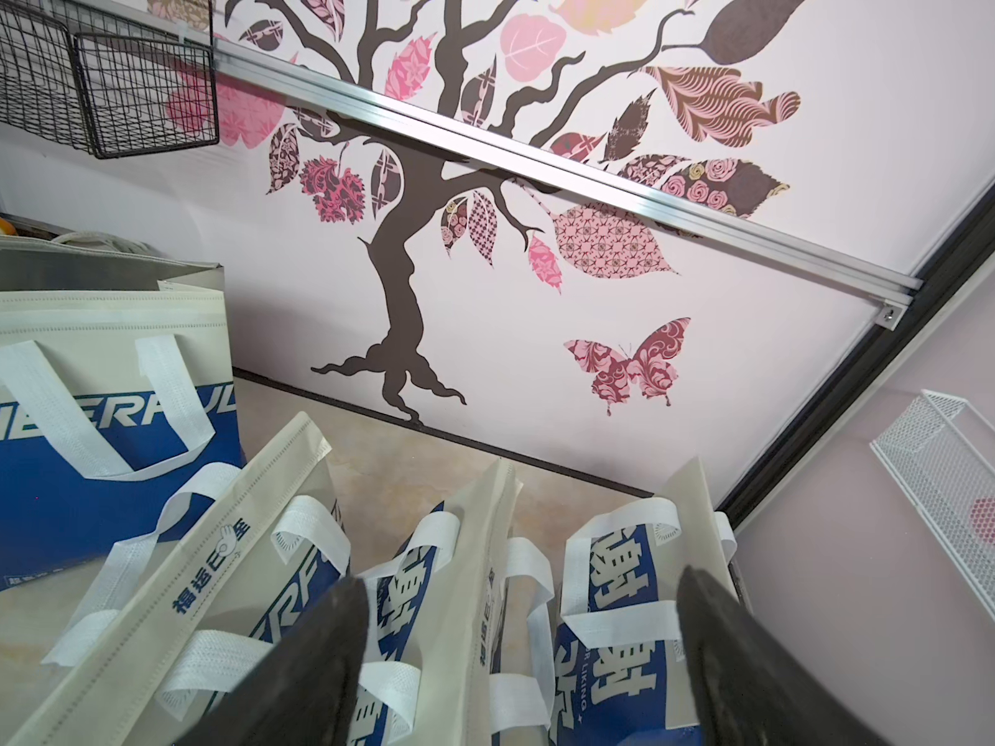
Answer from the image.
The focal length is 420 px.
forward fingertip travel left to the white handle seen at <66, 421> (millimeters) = 200
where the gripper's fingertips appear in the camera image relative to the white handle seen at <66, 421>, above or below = below
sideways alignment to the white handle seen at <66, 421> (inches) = left 13.8
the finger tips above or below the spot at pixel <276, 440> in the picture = below
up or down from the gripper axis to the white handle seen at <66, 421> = down
